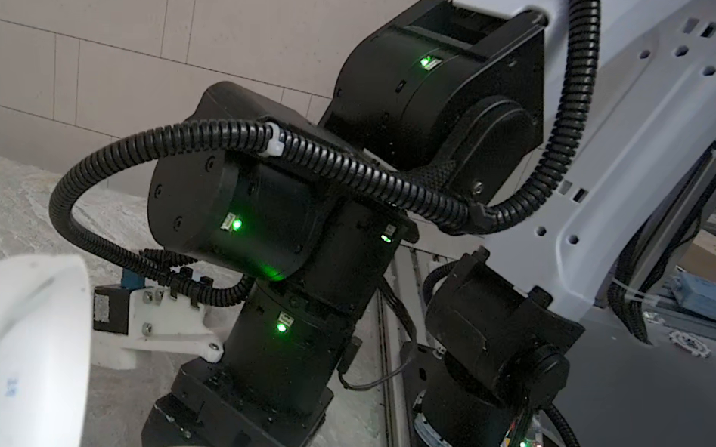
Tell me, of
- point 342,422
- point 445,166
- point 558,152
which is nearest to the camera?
point 445,166

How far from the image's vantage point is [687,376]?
27.66 inches

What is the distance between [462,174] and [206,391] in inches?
5.69

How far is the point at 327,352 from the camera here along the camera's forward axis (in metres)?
0.259

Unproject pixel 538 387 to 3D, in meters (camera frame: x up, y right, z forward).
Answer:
(-0.107, 0.116, 0.412)

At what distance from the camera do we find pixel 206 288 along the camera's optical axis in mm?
260

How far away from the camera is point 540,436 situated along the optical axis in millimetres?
523

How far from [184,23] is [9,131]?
0.339 m

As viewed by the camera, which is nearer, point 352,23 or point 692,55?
point 692,55

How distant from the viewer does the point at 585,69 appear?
0.246m

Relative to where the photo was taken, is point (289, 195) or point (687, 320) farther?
point (687, 320)

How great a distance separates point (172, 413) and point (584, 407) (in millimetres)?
467

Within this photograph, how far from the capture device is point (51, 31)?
0.623 metres

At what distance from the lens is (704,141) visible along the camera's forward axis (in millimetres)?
377

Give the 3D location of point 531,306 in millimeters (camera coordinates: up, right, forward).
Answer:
(-52, 106, 393)

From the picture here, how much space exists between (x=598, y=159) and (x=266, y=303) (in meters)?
0.240

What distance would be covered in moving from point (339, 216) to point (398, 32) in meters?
0.089

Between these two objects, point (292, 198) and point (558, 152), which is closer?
point (292, 198)

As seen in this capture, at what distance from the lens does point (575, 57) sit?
0.247m

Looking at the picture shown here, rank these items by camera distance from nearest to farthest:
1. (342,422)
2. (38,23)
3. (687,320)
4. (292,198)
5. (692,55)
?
(292,198), (692,55), (342,422), (38,23), (687,320)

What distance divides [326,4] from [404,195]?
488 millimetres

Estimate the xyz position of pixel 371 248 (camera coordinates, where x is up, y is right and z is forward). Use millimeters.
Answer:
(-11, 3, 247)

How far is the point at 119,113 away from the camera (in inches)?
26.65
